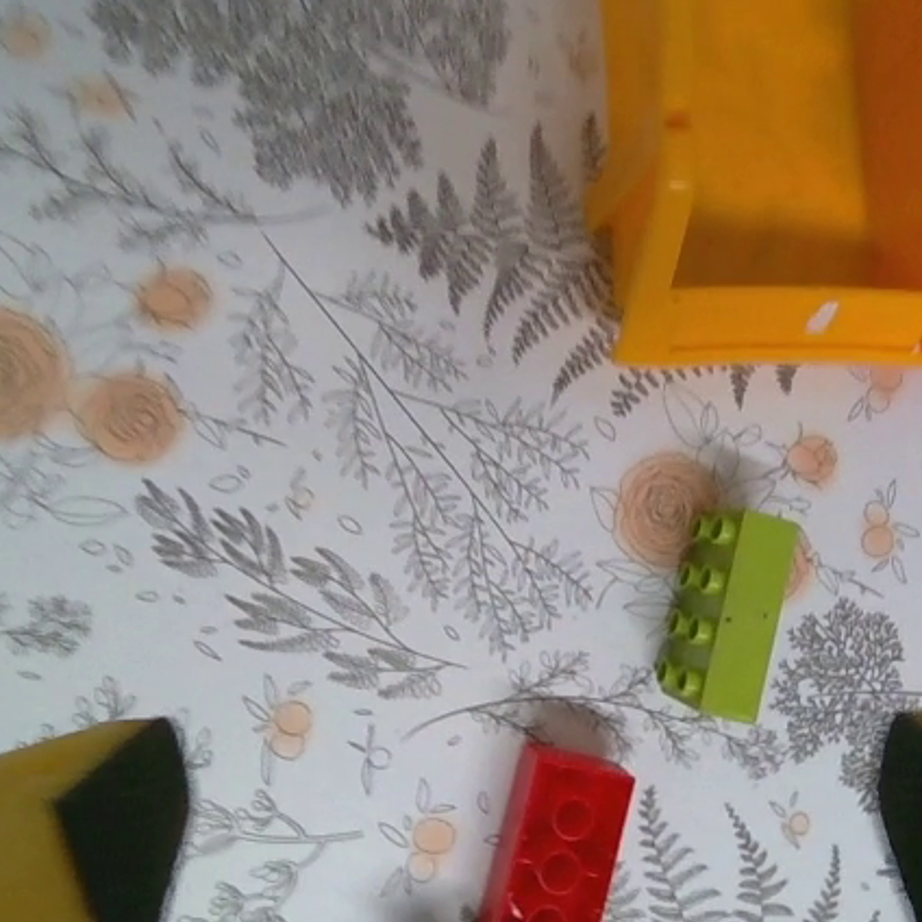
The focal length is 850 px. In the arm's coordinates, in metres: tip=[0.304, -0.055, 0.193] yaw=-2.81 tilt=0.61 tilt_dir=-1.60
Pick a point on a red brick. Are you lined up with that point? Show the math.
Red brick: at (557, 862)
Going straight down, the gripper lands at: (390, 619)
Gap right in the image ≈ 0.047 m
Gap up in the image ≈ -0.071 m
Image right, in the arm's axes = (cos(yaw), sin(yaw)) = (cos(-2.81), sin(-2.81)) = (-0.946, -0.326)
Image up, in the arm's axes = (-sin(yaw), cos(yaw)) = (0.326, -0.946)
Move = gap right × image right + gap up × image up = 0.047 × (-0.946, -0.326) + (-0.071) × (0.326, -0.946) = (-0.068, 0.052) m
New position = tip + move = (0.304, -0.055) + (-0.068, 0.052) = (0.236, -0.003) m
Distance to move = √((-0.068)² + 0.052²) = 0.086 m
Lined up (within 0.02 m)? 0.086 ≥ 0.02, so no
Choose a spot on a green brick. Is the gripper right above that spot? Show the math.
Green brick: at (729, 609)
Going straight down, the gripper lands at: (390, 619)
Gap right in the image ≈ 0.099 m
Gap up in the image ≈ 0.002 m
Image right, in the arm's axes = (cos(yaw), sin(yaw)) = (cos(-2.81), sin(-2.81)) = (-0.946, -0.326)
Image up, in the arm's axes = (-sin(yaw), cos(yaw)) = (0.326, -0.946)
Move = gap right × image right + gap up × image up = 0.099 × (-0.946, -0.326) + 0.002 × (0.326, -0.946) = (-0.093, -0.034) m
New position = tip + move = (0.304, -0.055) + (-0.093, -0.034) = (0.211, -0.089) m
Distance to move = √((-0.093)² + (-0.034)²) = 0.099 m
Lined up (within 0.02 m)? 0.099 ≥ 0.02, so no
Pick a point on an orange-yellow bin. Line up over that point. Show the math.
Orange-yellow bin: at (833, 118)
Going straight down, the gripper lands at: (390, 619)
Gap right in the image ≈ 0.162 m
Gap up in the image ≈ 0.179 m
Image right, in the arm's axes = (cos(yaw), sin(yaw)) = (cos(-2.81), sin(-2.81)) = (-0.946, -0.326)
Image up, in the arm's axes = (-sin(yaw), cos(yaw)) = (0.326, -0.946)
Move = gap right × image right + gap up × image up = 0.162 × (-0.946, -0.326) + 0.179 × (0.326, -0.946) = (-0.095, -0.222) m
New position = tip + move = (0.304, -0.055) + (-0.095, -0.222) = (0.209, -0.277) m
Distance to move = √((-0.095)² + (-0.222)²) = 0.241 m
Lined up to begin with (within 0.02 m)? 0.241 ≥ 0.02, so no
